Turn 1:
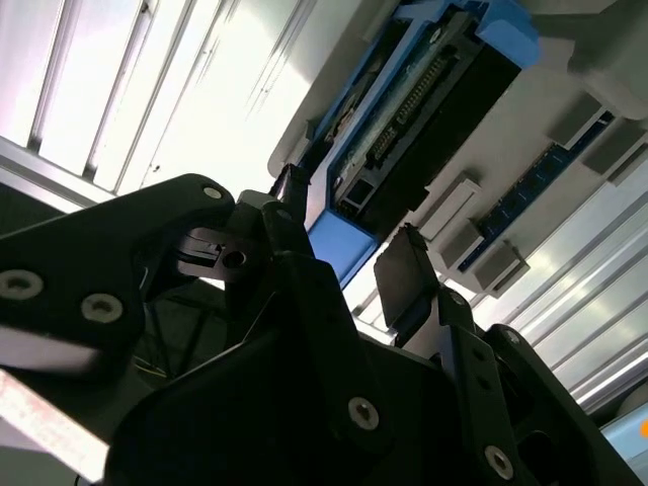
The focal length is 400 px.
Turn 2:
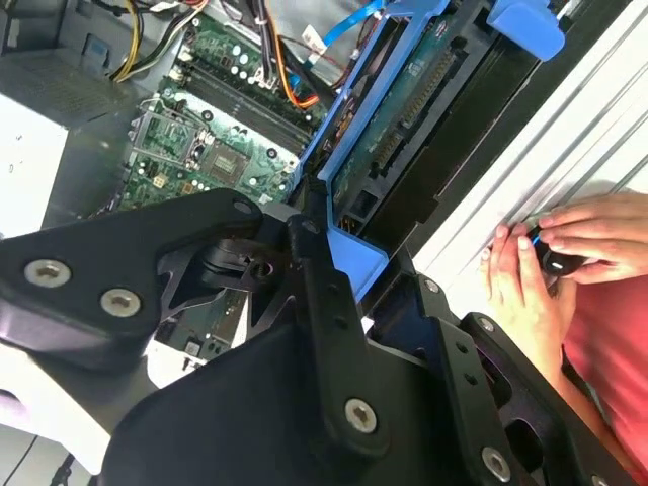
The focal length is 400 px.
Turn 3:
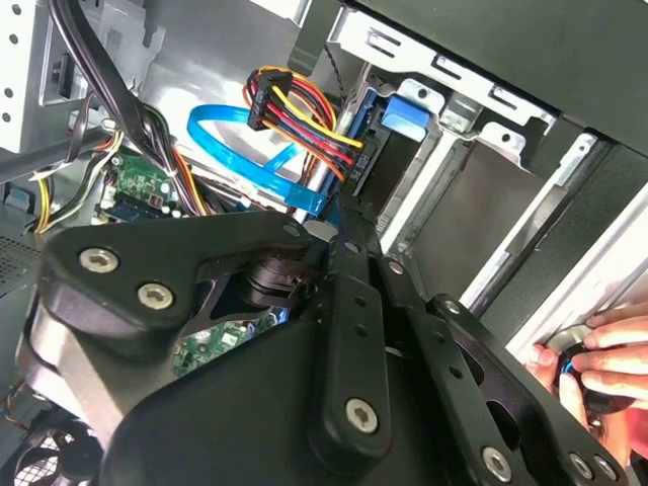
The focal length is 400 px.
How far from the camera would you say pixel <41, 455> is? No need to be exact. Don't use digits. thirty-two centimetres
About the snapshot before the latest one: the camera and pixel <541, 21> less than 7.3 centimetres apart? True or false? false
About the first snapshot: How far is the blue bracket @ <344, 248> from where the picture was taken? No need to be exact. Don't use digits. thirteen centimetres
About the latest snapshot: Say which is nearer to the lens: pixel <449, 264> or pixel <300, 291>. pixel <300, 291>
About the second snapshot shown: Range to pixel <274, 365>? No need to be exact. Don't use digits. seven centimetres
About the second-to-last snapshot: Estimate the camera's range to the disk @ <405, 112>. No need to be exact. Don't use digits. twelve centimetres
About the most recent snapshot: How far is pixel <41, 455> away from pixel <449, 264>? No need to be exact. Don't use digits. thirty-five centimetres
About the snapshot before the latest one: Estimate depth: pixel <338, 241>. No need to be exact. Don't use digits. twelve centimetres
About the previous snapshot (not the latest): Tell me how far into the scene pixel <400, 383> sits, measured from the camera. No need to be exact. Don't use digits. eight centimetres
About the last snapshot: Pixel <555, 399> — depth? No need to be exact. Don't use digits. nine centimetres
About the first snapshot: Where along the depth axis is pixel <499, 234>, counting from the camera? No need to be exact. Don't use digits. twenty-eight centimetres
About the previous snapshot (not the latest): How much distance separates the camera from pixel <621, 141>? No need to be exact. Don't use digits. forty-three centimetres
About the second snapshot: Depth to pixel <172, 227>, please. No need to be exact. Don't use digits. nine centimetres
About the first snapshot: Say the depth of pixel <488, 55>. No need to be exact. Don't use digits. eleven centimetres
